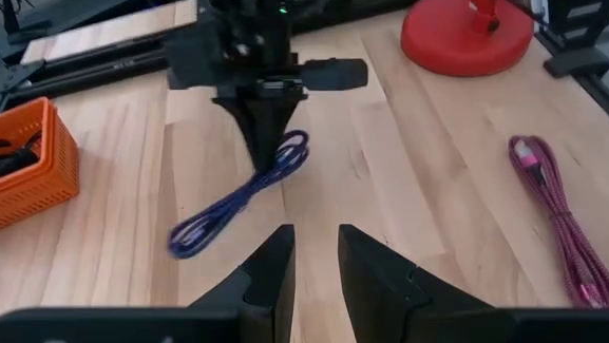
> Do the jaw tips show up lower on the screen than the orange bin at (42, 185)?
yes
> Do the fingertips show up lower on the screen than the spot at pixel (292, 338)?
no
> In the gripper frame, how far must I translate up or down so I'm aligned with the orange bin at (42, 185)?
down 0.073 metres
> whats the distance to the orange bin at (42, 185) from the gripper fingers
0.379 metres
